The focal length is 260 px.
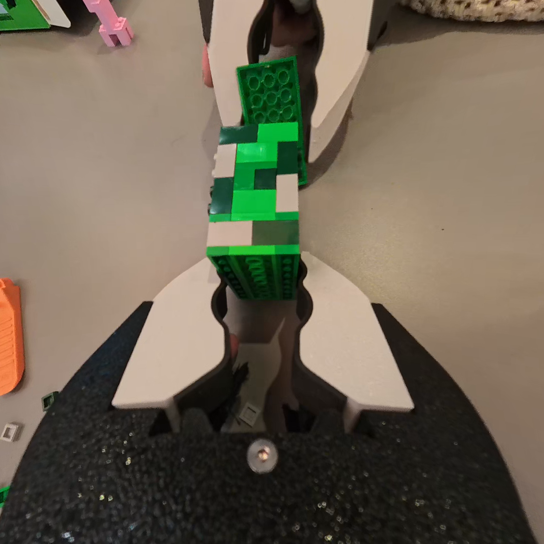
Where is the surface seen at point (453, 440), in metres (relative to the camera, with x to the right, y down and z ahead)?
(0.038, 0.036, 0.057)

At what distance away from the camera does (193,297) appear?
0.095 m

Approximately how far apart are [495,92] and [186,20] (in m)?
0.269

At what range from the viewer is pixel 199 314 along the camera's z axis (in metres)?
0.087

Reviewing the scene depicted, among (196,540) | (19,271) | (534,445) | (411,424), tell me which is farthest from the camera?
(19,271)

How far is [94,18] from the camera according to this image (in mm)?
271

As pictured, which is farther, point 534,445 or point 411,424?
point 534,445

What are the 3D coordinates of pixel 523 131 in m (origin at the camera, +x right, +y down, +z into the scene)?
(0.152, -0.085, 0.168)

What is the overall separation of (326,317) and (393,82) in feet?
0.644

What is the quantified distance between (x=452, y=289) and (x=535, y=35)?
201mm

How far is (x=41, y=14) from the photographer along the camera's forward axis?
0.838ft

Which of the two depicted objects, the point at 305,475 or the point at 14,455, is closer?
the point at 305,475

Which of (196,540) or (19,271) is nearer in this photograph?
(196,540)

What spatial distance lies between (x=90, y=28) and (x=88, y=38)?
0.054 ft

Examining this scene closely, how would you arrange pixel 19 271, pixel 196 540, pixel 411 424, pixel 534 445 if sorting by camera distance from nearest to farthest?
pixel 196 540 → pixel 411 424 → pixel 534 445 → pixel 19 271

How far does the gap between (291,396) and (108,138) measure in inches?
9.26

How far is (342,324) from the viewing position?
0.085 m

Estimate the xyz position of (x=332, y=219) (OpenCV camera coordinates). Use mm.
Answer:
(36, -32, 162)

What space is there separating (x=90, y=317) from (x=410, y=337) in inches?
6.75

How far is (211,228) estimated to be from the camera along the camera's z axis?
9.2 cm

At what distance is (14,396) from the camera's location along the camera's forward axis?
14.4cm

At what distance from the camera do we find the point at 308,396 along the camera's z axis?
0.073 m

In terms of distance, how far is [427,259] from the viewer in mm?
147
